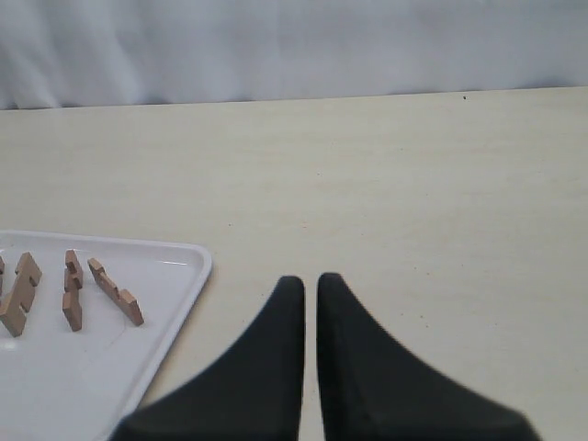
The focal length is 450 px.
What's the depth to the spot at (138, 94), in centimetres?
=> I'd say 70.2 cm.
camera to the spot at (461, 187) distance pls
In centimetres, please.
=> It's about 46.1 cm away.
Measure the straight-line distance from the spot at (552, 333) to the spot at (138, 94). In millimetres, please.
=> About 625 mm apart.
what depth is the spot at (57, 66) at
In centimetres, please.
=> It's 69.3 cm away.
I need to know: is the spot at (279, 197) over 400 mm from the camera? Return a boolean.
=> True
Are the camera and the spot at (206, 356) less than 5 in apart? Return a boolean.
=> False
